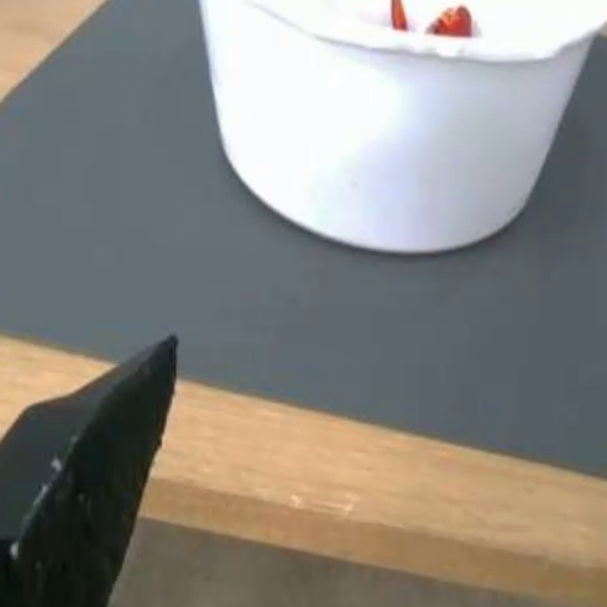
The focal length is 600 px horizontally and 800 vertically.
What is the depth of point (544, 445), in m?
0.249
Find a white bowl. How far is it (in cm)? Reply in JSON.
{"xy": [390, 140], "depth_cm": 26.3}
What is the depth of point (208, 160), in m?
0.339
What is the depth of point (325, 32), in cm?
23.5
